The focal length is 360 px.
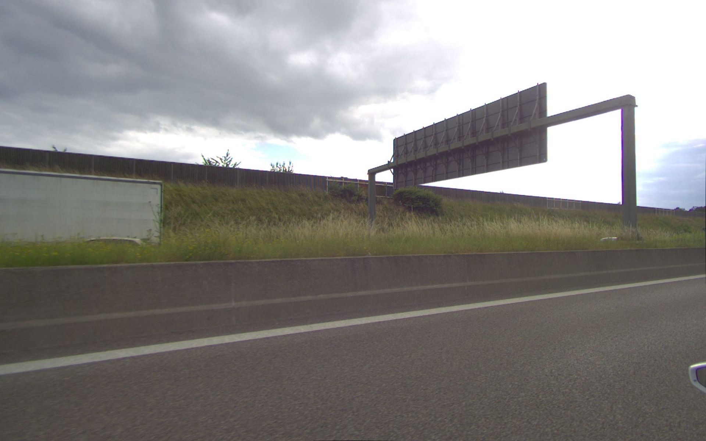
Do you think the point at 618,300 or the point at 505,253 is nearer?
the point at 618,300

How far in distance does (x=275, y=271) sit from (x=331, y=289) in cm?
103

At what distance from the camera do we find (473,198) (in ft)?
172

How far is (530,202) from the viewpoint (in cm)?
6109

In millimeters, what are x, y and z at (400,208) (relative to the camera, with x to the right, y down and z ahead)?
(5277, -1632, 42568)

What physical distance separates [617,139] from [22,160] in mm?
39766

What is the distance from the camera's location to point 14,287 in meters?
4.24

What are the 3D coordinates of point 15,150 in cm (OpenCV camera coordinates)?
(-2658, -547, 2826)

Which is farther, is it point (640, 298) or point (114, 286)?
point (640, 298)

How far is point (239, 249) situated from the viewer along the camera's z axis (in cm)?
603

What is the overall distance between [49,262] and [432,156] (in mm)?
25479

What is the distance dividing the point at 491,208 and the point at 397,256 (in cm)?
4877

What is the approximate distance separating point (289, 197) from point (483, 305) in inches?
1262

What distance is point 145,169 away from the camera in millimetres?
32684

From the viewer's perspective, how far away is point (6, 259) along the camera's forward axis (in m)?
4.64

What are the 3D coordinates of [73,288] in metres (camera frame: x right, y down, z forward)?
(-3.50, 0.78, 4.49)

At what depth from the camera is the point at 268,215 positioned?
32.8 metres

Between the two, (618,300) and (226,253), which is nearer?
(226,253)

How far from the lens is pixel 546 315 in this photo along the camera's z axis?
6.14 metres

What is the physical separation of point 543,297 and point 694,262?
11.4 metres

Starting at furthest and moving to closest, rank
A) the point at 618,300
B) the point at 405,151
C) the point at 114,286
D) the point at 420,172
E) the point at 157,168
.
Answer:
1. the point at 157,168
2. the point at 405,151
3. the point at 420,172
4. the point at 618,300
5. the point at 114,286

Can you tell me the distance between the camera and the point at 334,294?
20.4ft

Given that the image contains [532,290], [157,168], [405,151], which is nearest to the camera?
[532,290]
